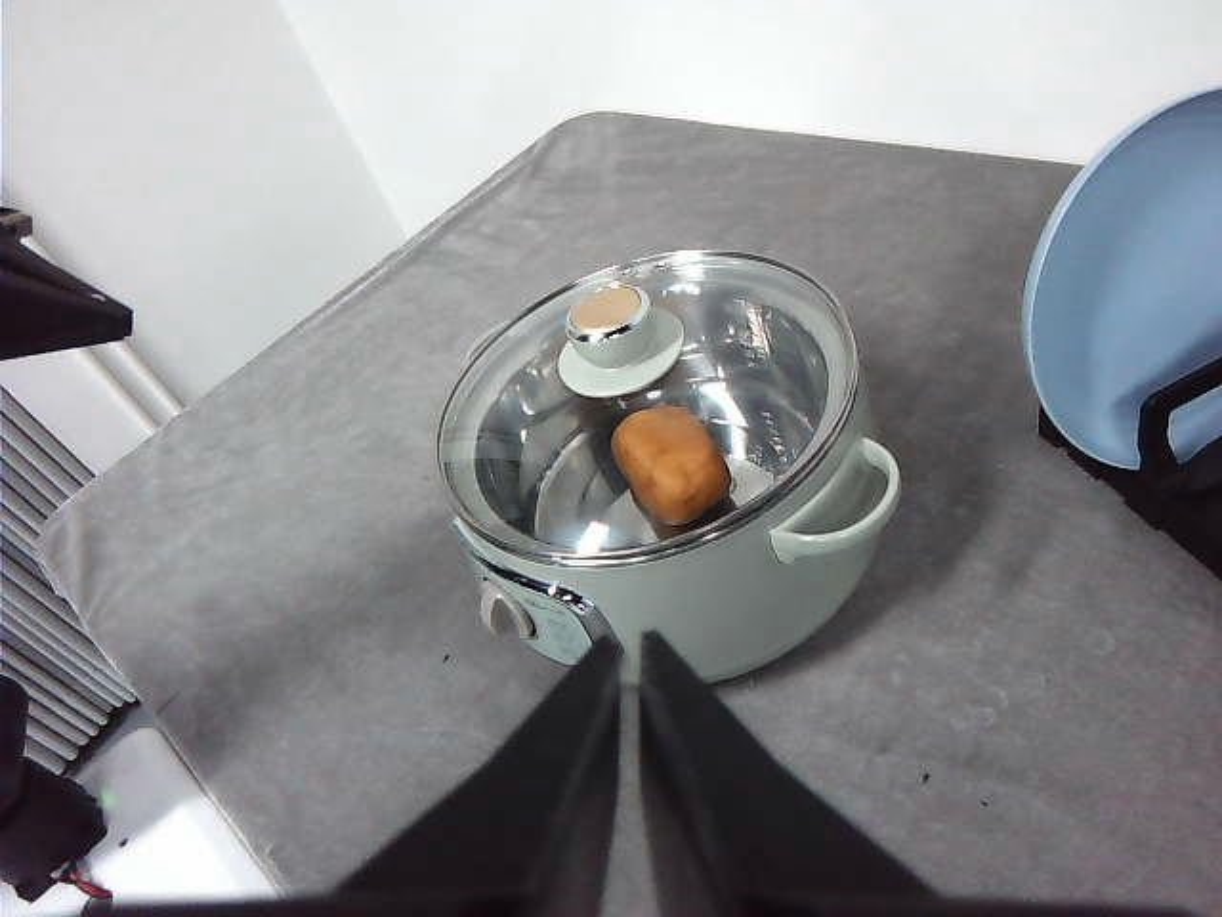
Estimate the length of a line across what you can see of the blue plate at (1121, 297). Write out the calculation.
Actual span ≈ 17.5 cm
Opposite edges: (1122, 134), (1122, 467)
Span in the image = 467 − 134 = 333 px
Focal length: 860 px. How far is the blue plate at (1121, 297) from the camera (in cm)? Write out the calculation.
Distance = focal length × actual span / span in the image = 860 × 17.5 / 333 = 45.2 cm
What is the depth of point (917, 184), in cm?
77.2
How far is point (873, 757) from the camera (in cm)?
43.9
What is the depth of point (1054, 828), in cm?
39.3
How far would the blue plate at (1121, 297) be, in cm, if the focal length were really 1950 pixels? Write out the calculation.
Distance = focal length × actual span / span in the image = 1950 × 17.5 / 333 = 102.5 cm
